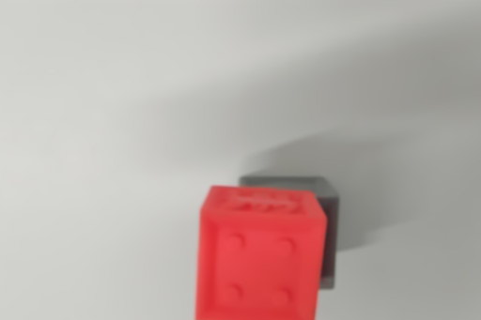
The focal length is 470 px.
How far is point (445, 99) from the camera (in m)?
0.29
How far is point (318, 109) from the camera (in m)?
0.29
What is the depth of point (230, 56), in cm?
28.1
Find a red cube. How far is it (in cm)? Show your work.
Location: (262, 234)
Opposite edges: (199, 252), (321, 261)
Size in pixels = √((321 − 199)² + (261 − 252)²) = 122 px
Physical size ≈ 5.3 cm
Depth = focal length × physical size ÷ size in pixels = 470 × 5.3 ÷ 122 = 20.4 cm
